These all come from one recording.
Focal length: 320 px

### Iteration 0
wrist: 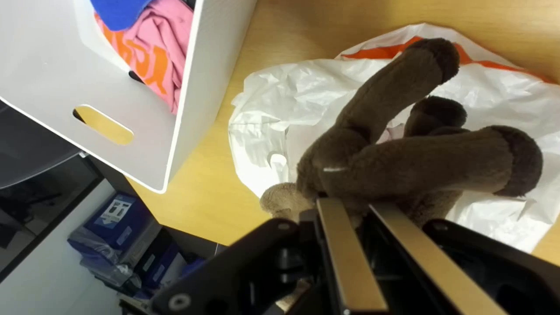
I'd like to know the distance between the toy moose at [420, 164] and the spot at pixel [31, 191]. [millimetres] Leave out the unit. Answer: 5616
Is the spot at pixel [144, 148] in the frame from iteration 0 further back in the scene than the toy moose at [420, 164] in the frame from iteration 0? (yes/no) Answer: Yes

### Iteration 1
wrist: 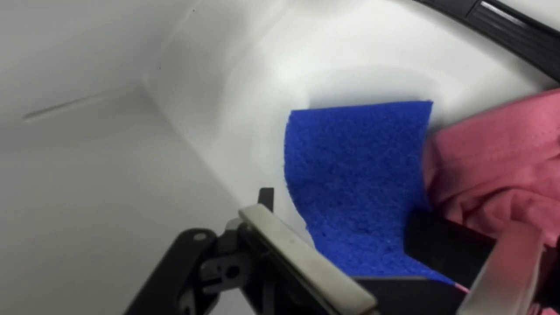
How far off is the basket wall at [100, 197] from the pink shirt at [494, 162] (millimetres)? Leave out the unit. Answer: 188
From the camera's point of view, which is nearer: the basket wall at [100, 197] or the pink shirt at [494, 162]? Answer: pink shirt
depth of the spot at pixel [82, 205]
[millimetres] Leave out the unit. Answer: 158
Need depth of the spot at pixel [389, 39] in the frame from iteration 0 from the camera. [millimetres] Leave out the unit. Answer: 340
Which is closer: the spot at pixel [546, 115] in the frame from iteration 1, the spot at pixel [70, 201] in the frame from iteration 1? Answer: spot at pixel [546, 115] in the frame from iteration 1
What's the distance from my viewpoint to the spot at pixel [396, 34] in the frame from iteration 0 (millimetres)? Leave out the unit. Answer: 334
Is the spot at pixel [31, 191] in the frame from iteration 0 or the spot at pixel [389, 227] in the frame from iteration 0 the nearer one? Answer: spot at pixel [389, 227] in the frame from iteration 0
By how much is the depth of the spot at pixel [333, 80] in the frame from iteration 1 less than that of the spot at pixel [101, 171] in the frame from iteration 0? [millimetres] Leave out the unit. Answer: 4011
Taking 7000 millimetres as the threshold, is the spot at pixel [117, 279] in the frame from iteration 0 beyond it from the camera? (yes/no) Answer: No
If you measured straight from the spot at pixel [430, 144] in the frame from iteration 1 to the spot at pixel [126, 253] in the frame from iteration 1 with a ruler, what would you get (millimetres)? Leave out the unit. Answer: 160
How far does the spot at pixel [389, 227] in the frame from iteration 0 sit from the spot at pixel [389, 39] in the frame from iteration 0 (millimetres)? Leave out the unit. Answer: 290
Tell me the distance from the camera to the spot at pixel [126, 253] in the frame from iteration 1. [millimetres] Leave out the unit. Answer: 163
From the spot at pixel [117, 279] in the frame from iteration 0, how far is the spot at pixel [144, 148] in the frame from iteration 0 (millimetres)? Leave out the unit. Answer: 4533
